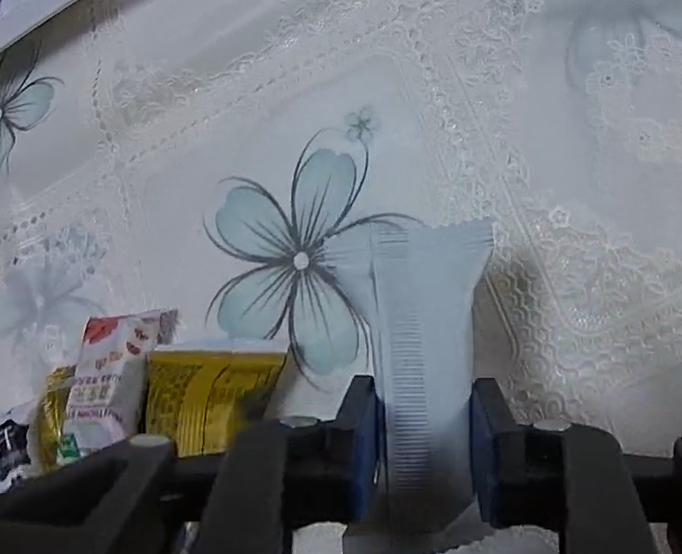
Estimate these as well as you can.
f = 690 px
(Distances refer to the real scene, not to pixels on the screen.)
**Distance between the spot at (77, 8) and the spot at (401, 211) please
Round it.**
The distance of the spot at (77, 8) from the spot at (401, 211) is about 19 cm.

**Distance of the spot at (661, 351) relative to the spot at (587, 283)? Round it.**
From the spot at (587, 283) to the spot at (661, 351) it is 3 cm.

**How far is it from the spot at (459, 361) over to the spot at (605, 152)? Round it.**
The spot at (459, 361) and the spot at (605, 152) are 10 cm apart.

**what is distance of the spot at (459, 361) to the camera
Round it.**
In this image, the depth of the spot at (459, 361) is roughly 14 cm.

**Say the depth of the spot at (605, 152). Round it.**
The spot at (605, 152) is at a depth of 20 cm.

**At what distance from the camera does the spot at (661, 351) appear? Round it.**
From where the picture was taken, the spot at (661, 351) is about 19 cm away.

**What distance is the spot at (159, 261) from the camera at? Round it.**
The spot at (159, 261) sits 26 cm from the camera.

